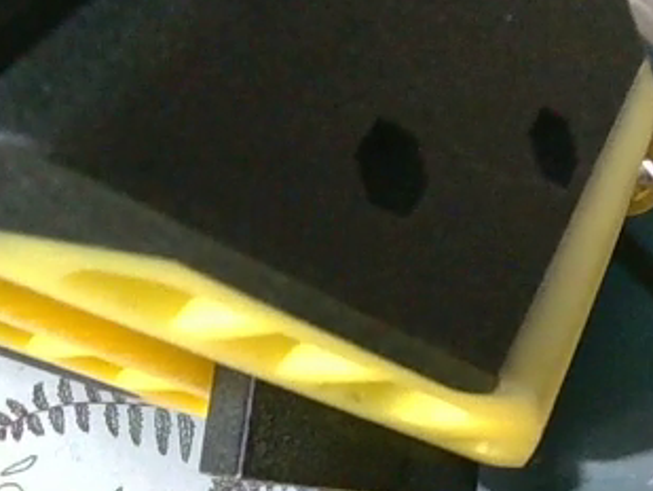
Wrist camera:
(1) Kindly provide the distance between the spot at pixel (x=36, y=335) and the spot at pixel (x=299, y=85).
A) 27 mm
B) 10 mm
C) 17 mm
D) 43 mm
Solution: D) 43 mm
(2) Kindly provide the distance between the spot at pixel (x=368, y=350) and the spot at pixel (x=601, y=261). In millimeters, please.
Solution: 26 mm
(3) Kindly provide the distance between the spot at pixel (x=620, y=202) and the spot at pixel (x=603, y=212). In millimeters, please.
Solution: 3 mm
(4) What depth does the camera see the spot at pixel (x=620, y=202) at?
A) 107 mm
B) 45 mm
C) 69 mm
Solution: C) 69 mm
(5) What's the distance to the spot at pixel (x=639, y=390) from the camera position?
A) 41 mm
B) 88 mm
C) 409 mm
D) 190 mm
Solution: B) 88 mm
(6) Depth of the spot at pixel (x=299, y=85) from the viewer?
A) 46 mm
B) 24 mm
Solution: A) 46 mm
